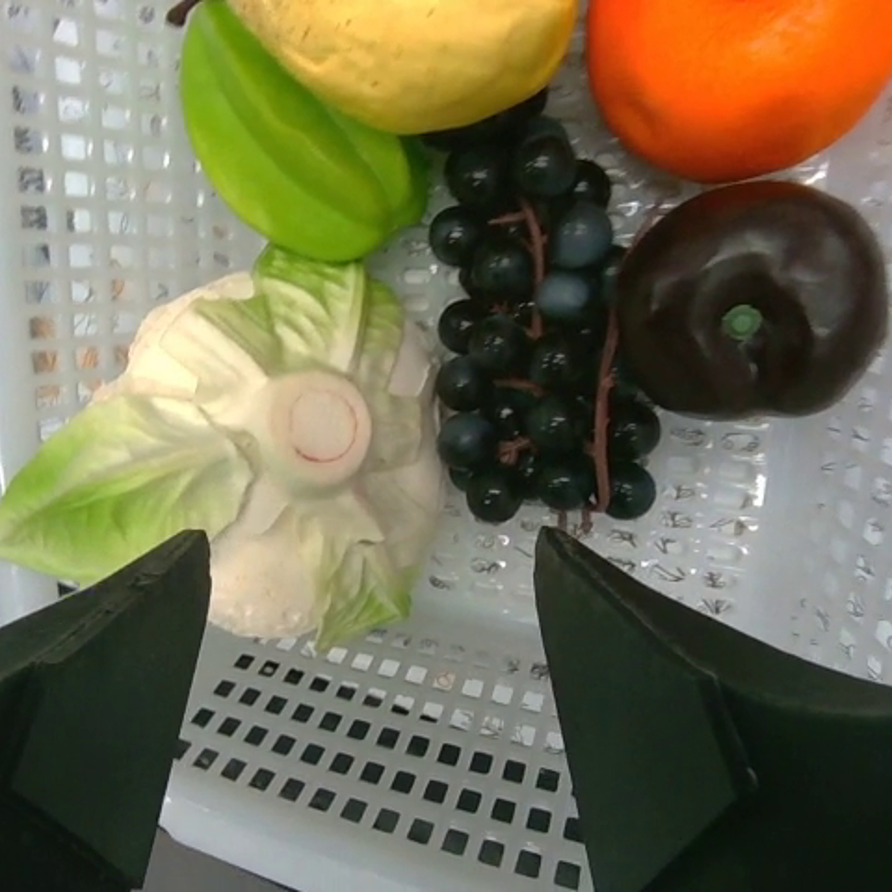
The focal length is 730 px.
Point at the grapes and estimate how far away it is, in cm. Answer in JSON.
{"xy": [536, 354], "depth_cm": 21.4}
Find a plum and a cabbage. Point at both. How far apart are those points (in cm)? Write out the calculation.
Plum: pixel (749, 298), depth ≈ 16.6 cm
Cabbage: pixel (266, 446), depth ≈ 19.2 cm
Gap across the image ≈ 11.9 cm
Depth gap = 19.2 - 16.6 = 2.6 cm
Distance = sqrt(gap across the image^2 + depth gap^2) = sqrt(11.9^2 + 2.6^2) = 12.2 cm
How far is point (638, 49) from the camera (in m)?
0.169
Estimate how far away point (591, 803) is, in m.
0.112
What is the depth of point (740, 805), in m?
0.066
